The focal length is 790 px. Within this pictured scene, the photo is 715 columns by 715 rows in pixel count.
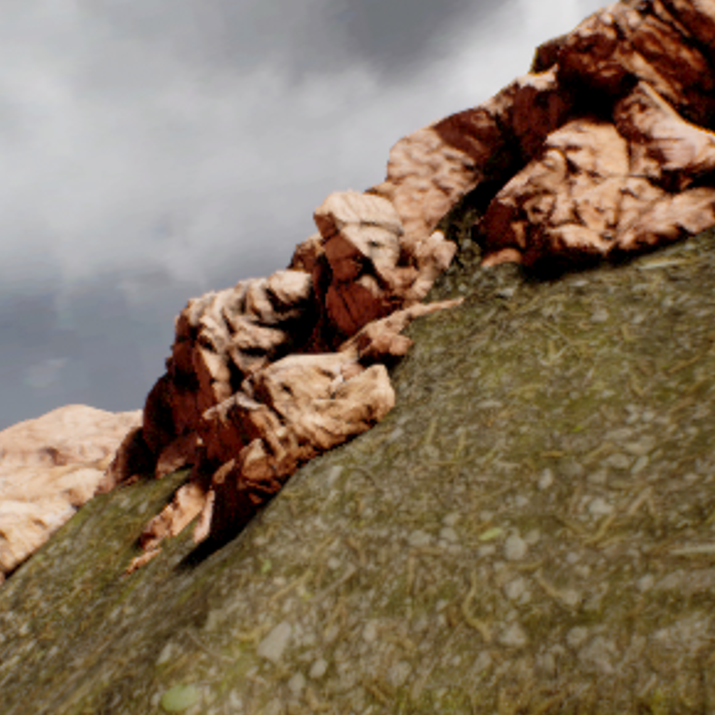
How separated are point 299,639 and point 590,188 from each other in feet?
94.3

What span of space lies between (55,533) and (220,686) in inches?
1564

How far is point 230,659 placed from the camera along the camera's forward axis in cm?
2694

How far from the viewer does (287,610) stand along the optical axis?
28.2 m

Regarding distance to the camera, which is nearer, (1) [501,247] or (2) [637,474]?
(2) [637,474]

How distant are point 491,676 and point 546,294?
73.5ft

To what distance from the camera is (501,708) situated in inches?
811

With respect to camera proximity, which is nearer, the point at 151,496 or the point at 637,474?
the point at 637,474

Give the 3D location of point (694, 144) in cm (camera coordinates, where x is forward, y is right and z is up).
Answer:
(4033, 1704, 1068)

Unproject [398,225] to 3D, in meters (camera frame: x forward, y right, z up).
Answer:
(53.66, 2.75, 8.75)

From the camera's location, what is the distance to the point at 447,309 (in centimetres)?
4415

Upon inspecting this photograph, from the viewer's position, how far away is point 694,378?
2871cm

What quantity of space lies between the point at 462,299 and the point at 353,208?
12.7 metres

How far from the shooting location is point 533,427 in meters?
31.2

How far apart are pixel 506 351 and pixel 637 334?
6.14 metres

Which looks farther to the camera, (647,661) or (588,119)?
(588,119)

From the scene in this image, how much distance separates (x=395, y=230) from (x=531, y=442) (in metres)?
26.1

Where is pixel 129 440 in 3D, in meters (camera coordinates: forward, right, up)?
(63.66, -18.43, -6.85)

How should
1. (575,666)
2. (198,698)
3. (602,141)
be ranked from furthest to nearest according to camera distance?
(602,141) > (198,698) > (575,666)

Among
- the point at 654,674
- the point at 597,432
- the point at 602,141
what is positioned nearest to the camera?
the point at 654,674

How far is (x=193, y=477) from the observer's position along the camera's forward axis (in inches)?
2031

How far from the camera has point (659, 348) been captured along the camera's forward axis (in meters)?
31.8

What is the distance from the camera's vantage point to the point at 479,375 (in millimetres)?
36270
